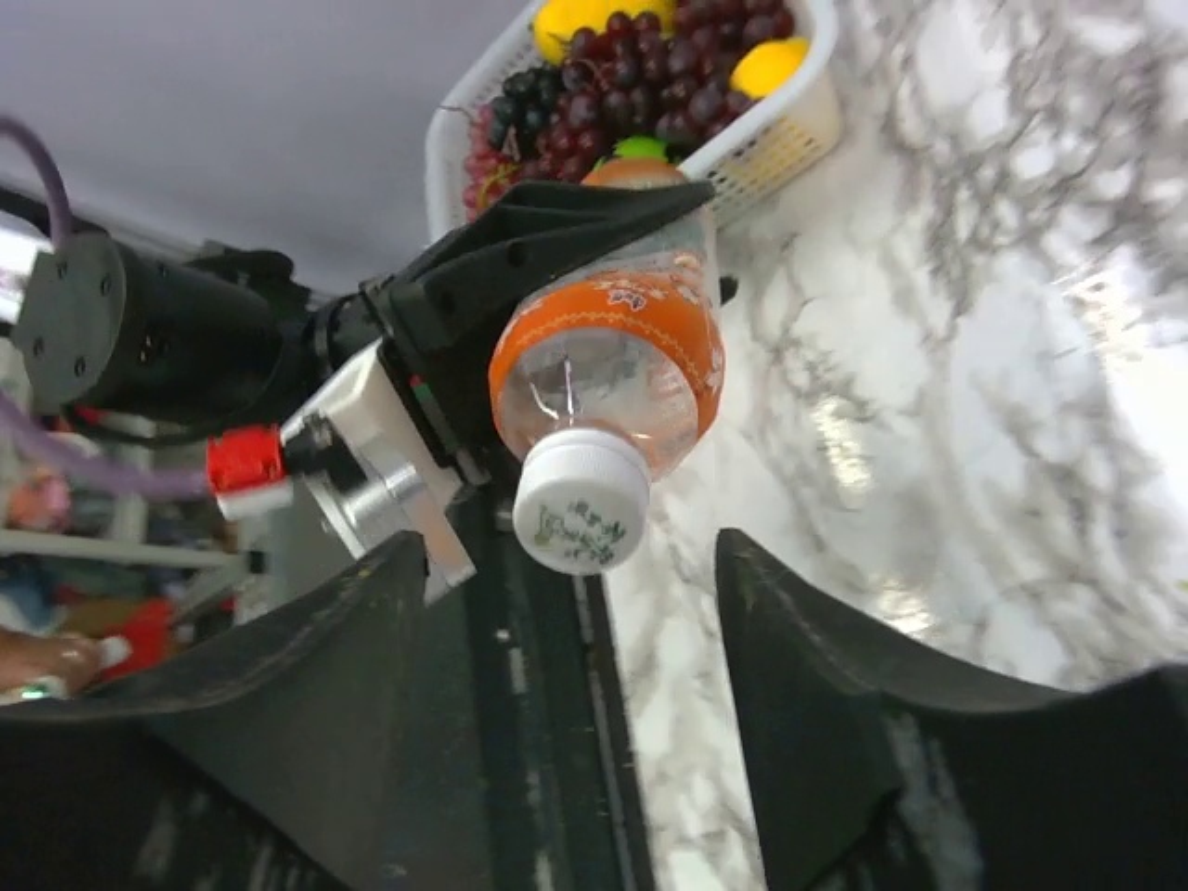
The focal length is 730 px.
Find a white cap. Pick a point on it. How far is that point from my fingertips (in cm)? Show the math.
Where the fingertips would meet: at (569, 546), depth ≈ 14.9 cm
White cap: at (580, 515), depth ≈ 16.1 cm
Ahead = object depth - fingertip depth = 16.1 - 14.9 = 1.2 cm
Right of the fingertips ≈ 0.2 cm
Down from the fingertips ≈ -0.5 cm
Distance = √(ahead² + right² + down²) = √(1.2² + 0.2² + (-0.5)²) = 1.3 cm
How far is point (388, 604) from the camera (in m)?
0.121
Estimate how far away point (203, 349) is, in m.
0.241
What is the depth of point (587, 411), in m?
0.184
